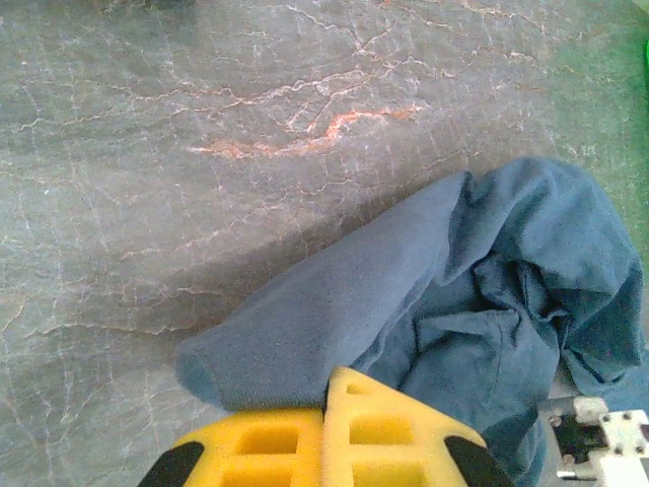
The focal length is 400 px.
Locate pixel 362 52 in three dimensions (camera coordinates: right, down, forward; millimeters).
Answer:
(31, -138, 285)

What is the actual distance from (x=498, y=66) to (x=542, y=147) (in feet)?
0.289

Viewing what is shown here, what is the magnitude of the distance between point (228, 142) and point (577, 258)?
0.264 m

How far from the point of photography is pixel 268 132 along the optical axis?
0.247 metres

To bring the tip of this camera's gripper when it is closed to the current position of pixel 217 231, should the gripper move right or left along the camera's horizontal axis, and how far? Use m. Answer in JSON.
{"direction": "left", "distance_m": 0.060}

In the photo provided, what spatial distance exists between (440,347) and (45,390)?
226 millimetres

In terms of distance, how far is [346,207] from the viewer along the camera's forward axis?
0.887ft

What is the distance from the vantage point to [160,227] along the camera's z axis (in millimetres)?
214

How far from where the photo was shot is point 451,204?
275mm

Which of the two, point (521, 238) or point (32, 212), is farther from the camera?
point (521, 238)

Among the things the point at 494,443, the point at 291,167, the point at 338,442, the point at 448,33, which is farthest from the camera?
the point at 448,33

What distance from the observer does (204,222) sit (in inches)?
8.86

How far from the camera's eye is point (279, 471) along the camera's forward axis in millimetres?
59

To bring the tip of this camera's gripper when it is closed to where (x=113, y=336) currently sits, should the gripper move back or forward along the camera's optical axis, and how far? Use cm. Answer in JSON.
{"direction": "forward", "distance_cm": 10.7}

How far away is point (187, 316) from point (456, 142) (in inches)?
9.69

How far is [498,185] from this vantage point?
0.280 m

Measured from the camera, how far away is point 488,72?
1.146 feet

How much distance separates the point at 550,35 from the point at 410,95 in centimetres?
21.2

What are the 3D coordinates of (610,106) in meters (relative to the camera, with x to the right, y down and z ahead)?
(0.329, -0.156, 0.445)

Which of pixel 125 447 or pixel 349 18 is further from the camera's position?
pixel 349 18

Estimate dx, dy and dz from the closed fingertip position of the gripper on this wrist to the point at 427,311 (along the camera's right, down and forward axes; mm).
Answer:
(76, 13, 190)

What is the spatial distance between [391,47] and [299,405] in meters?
0.291

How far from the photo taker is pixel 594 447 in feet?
0.684

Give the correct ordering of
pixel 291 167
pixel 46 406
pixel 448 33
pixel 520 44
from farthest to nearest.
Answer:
pixel 520 44, pixel 448 33, pixel 291 167, pixel 46 406

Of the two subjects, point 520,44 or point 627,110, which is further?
point 627,110

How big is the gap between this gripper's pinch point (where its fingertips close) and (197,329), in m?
0.144

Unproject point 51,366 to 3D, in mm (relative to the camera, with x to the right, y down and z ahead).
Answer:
(-127, 58, 187)
